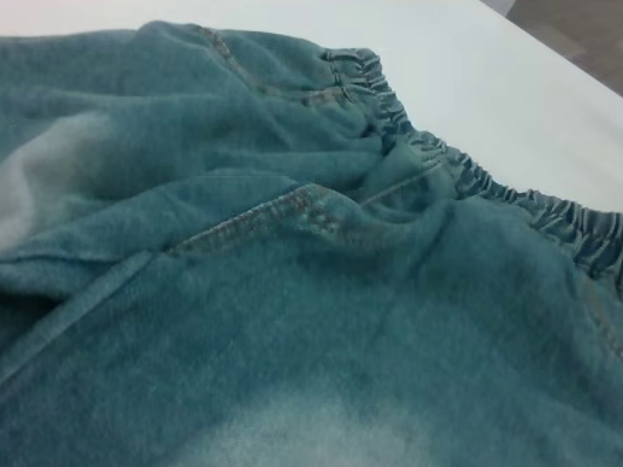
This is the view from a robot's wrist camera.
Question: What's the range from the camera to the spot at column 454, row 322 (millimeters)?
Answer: Roughly 361mm.

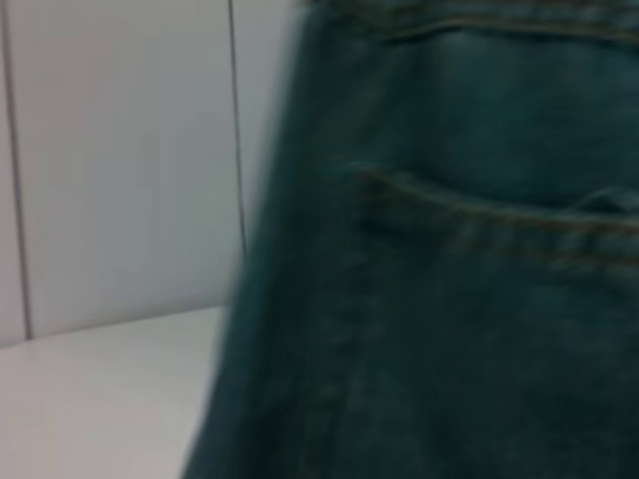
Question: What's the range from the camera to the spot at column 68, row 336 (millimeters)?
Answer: Roughly 949mm.

